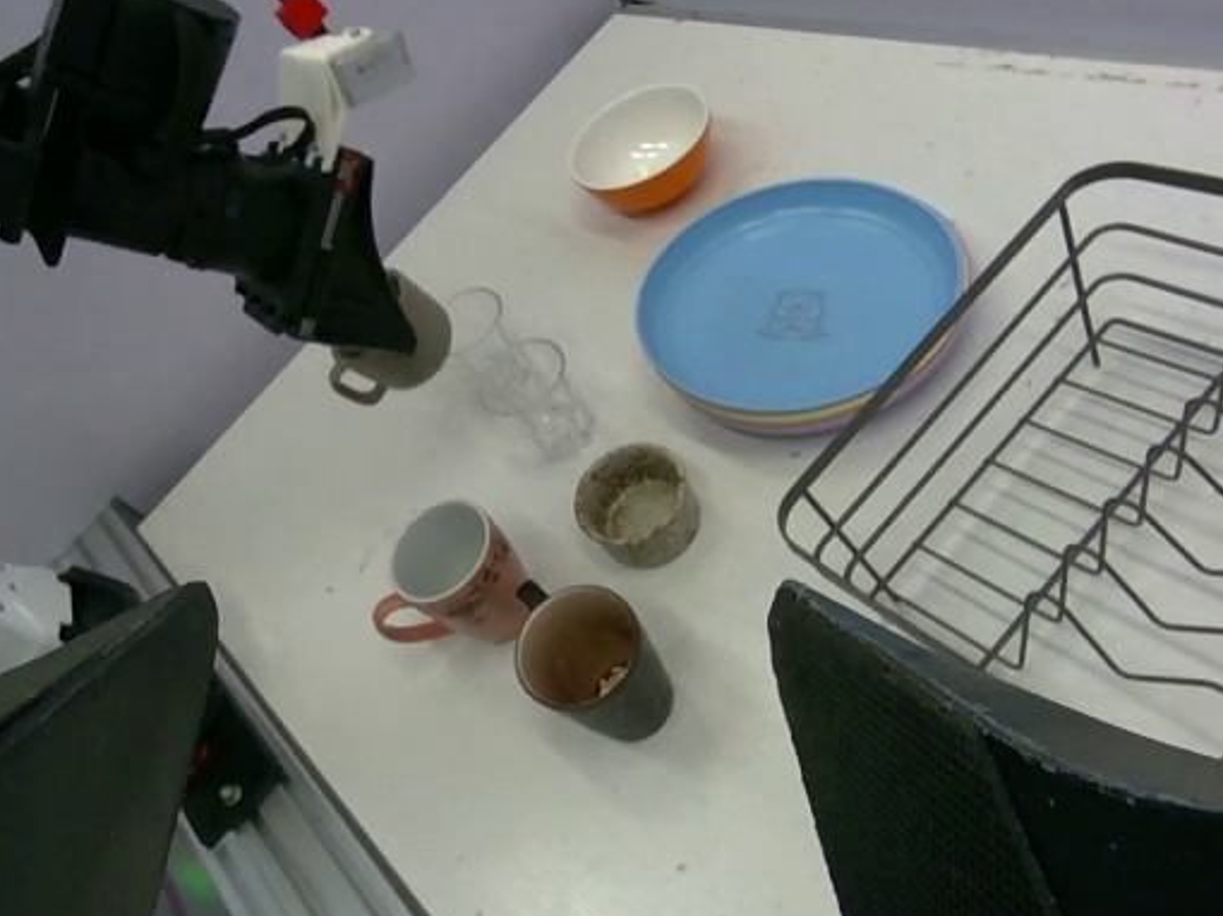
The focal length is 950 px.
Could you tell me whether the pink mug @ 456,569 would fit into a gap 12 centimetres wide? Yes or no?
Yes.
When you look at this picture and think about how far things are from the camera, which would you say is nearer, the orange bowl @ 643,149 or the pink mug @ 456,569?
pink mug
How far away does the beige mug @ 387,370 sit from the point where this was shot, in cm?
55.6
